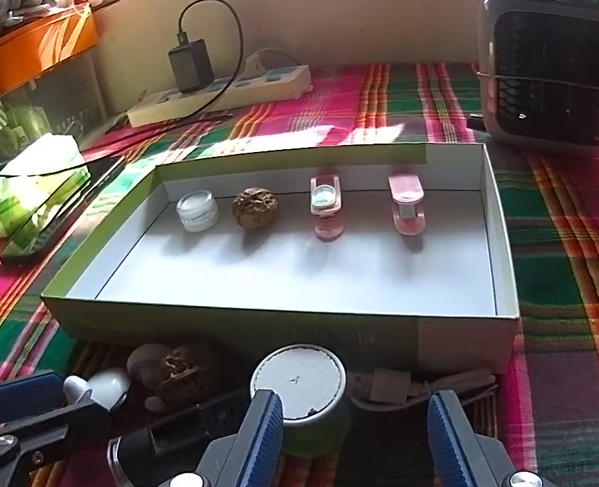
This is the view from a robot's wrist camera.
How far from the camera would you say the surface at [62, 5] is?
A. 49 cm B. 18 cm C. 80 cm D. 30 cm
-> A. 49 cm
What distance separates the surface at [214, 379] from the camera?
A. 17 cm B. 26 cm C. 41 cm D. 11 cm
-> A. 17 cm
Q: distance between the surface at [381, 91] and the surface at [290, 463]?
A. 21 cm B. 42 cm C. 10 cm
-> B. 42 cm
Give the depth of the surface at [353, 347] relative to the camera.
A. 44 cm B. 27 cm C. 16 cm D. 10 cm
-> C. 16 cm
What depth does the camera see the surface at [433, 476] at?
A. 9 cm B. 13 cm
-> B. 13 cm
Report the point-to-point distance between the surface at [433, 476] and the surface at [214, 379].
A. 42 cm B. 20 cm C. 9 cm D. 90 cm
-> C. 9 cm
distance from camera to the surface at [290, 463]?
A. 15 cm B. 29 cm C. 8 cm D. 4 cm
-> A. 15 cm
